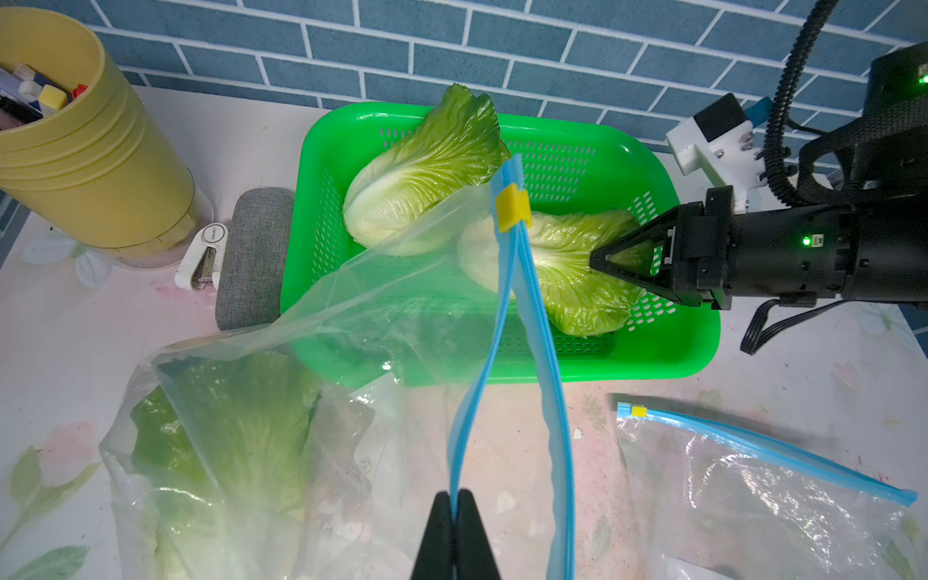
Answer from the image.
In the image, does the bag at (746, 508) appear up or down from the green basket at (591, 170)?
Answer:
down
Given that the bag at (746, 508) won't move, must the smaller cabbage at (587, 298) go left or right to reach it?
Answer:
right
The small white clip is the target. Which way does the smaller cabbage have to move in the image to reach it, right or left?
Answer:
left
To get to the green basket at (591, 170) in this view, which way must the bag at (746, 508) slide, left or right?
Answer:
left
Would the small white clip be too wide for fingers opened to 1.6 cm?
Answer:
yes
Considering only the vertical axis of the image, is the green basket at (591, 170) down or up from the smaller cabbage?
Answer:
up
